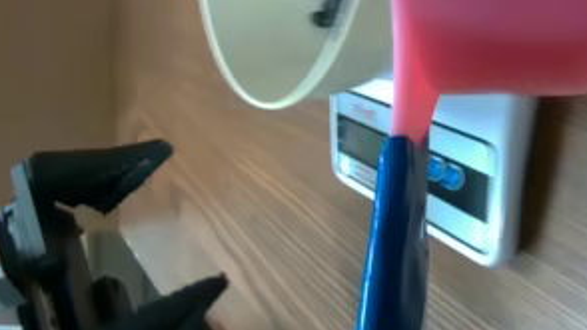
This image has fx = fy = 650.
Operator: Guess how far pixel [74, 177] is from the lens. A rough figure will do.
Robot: Roughly 40 cm from the viewpoint.
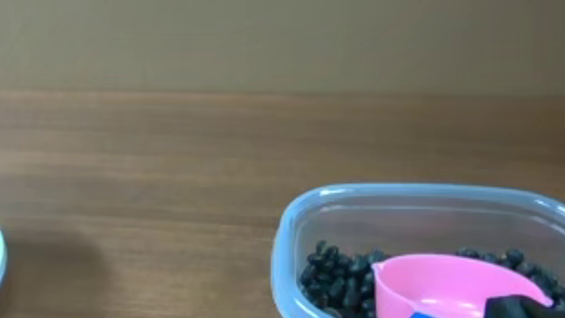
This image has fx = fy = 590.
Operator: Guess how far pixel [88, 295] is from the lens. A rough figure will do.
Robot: Roughly 37 cm from the viewpoint.
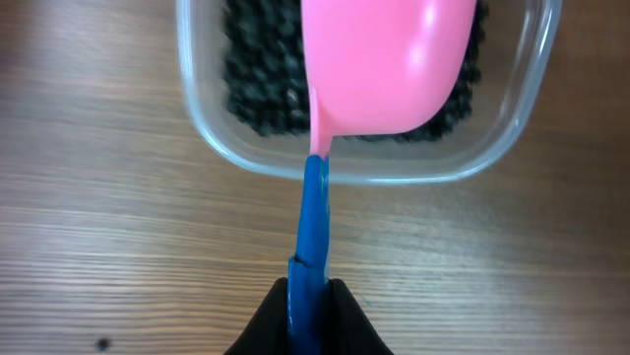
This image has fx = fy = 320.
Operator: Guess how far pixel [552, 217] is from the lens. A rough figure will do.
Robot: Roughly 26 cm from the viewpoint.
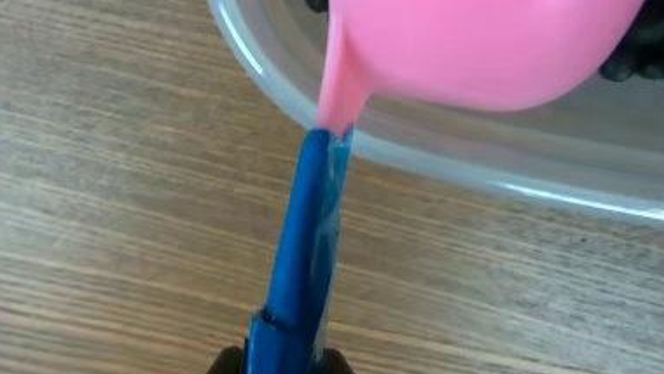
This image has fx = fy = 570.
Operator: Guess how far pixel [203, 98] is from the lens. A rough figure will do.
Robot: Roughly 17 cm from the viewpoint.
